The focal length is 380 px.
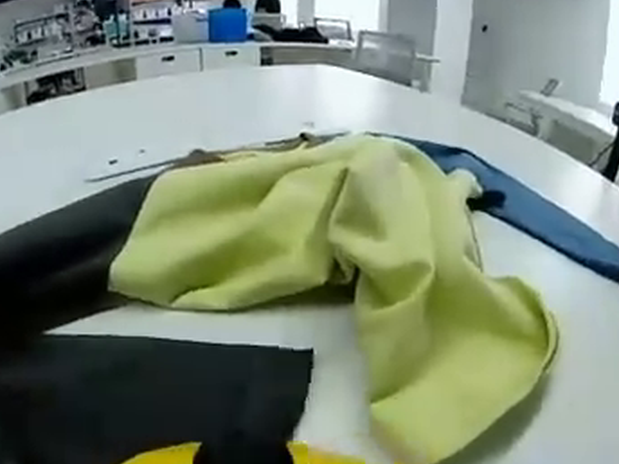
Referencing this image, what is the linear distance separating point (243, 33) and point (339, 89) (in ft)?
6.504

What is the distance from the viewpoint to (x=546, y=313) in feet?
0.458

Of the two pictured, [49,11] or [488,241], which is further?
[49,11]

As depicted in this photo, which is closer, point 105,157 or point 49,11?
point 105,157

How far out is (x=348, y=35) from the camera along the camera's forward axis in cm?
419.5

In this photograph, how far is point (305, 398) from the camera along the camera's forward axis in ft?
0.433

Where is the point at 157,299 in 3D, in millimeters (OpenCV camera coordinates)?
(-72, 31, 168)

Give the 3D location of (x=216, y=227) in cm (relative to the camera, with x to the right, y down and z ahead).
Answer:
(-4.9, -0.3, 20.0)

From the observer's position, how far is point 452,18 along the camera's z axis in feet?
12.226

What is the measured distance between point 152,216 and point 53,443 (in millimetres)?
131

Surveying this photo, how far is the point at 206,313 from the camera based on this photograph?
16.9 cm

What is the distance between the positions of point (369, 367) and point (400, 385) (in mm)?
15

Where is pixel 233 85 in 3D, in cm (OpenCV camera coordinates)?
(-13.5, -28.6, 68.5)

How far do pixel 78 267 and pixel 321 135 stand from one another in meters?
0.314

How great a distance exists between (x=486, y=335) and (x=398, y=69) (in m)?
2.845

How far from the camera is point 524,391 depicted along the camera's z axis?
116mm

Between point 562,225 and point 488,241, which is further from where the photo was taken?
point 562,225

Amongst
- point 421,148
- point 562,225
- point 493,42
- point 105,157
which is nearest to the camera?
point 562,225

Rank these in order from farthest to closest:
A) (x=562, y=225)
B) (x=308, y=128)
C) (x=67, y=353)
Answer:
(x=308, y=128), (x=562, y=225), (x=67, y=353)

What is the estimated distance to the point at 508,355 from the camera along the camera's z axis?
13.7 cm

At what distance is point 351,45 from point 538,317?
10.144 feet

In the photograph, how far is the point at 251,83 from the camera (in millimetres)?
701

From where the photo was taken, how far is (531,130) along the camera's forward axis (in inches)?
100.21
